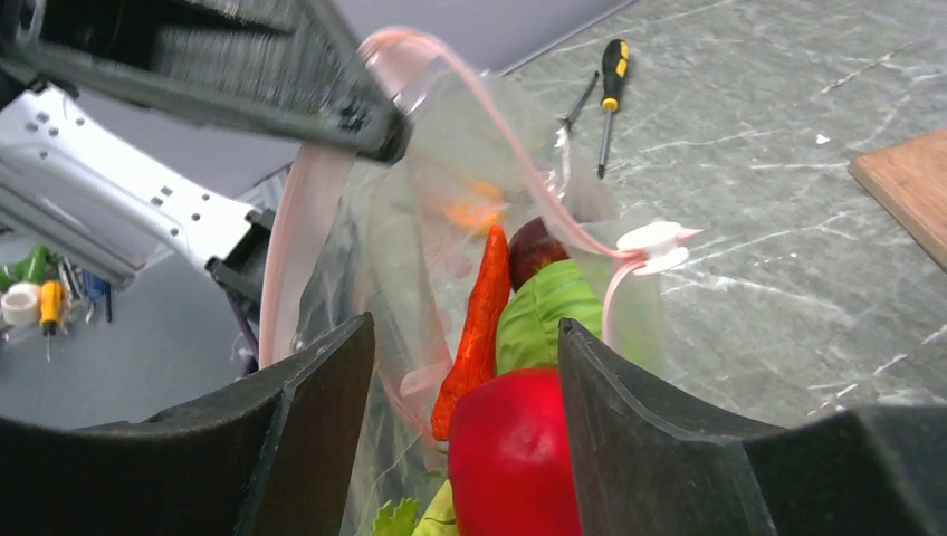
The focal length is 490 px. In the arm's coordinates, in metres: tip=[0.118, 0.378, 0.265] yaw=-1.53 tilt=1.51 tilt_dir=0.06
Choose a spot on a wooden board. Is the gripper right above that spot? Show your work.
Wooden board: pixel (899, 172)
Where the gripper would land: (580, 494)
Gap right in the image ≈ 0.290 m
Gap up in the image ≈ 0.223 m
Image right, in the arm's axes = (cos(yaw), sin(yaw)) = (cos(-1.53), sin(-1.53)) = (0.041, -0.999)
Image up, in the arm's axes = (-sin(yaw), cos(yaw)) = (0.999, 0.041)
Move = gap right × image right + gap up × image up = 0.290 × (0.041, -0.999) + 0.223 × (0.999, 0.041) = (0.235, -0.281) m
Goal = tip + move = (0.118, 0.378) + (0.235, -0.281) = (0.353, 0.097) m
Distance to move = √(0.235² + (-0.281)²) = 0.366 m
Lined up (within 0.02 m)? 0.366 ≥ 0.02, so no
